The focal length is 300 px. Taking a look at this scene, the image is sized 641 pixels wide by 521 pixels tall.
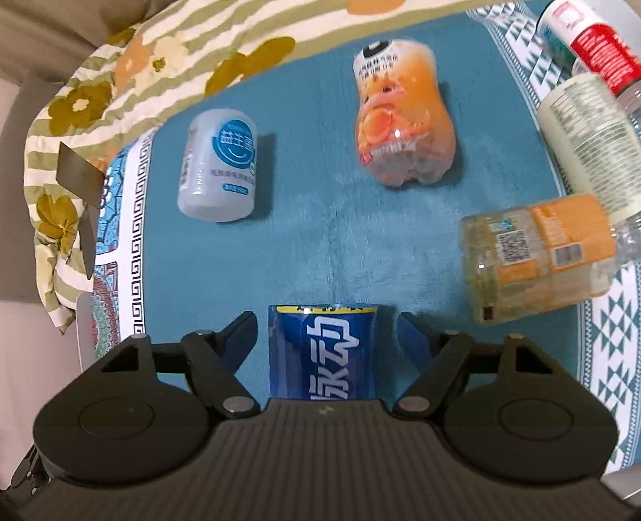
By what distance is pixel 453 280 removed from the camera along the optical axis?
6.69 inches

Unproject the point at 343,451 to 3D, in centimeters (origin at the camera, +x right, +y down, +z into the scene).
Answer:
(0.3, 3.6, 4.4)

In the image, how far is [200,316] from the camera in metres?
0.243

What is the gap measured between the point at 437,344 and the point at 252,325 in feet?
0.256

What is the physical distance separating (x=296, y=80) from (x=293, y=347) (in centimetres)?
22.1

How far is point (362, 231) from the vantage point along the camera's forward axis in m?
0.196

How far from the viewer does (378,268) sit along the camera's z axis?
18.9cm

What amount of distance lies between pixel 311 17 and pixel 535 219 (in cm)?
59.8

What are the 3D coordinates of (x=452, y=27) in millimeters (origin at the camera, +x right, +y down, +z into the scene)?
(110, -190, 187)

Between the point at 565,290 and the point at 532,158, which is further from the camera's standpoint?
the point at 532,158

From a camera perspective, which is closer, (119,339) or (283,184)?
(283,184)

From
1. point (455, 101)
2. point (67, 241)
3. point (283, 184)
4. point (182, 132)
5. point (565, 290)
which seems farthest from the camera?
point (67, 241)

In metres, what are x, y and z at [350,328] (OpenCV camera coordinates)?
(0.012, 0.037, 0.135)

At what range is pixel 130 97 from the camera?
27.45 inches

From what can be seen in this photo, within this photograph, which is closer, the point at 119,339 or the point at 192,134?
the point at 192,134

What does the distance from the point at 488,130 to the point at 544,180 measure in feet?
0.167

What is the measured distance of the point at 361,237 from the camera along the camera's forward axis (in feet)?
0.641

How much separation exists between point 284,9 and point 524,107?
1.967ft

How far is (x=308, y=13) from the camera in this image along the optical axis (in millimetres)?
479

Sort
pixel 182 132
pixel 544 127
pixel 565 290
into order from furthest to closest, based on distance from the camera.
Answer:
1. pixel 182 132
2. pixel 544 127
3. pixel 565 290

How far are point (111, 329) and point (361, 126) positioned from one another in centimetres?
37.1

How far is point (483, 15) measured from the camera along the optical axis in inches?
7.00

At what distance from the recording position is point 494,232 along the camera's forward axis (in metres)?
0.118
